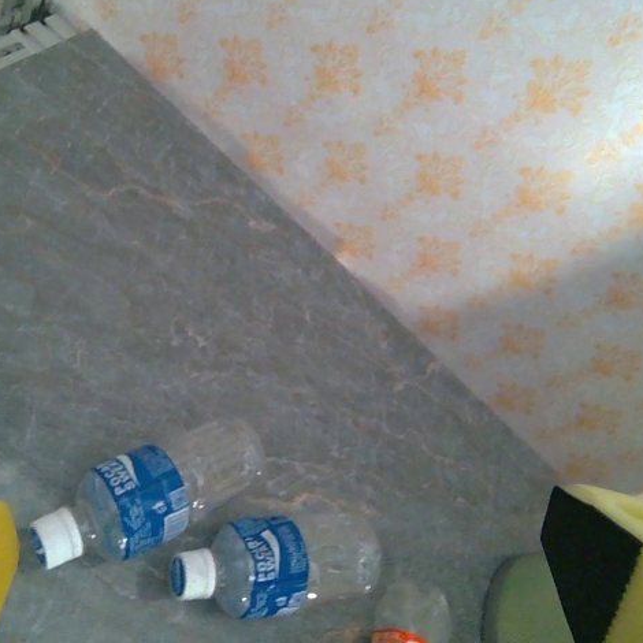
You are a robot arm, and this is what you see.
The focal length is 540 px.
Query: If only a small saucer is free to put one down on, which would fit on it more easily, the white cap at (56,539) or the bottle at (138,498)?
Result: the white cap
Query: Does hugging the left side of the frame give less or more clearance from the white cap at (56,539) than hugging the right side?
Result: less
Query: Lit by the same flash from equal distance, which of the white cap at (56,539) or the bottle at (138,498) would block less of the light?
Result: the white cap
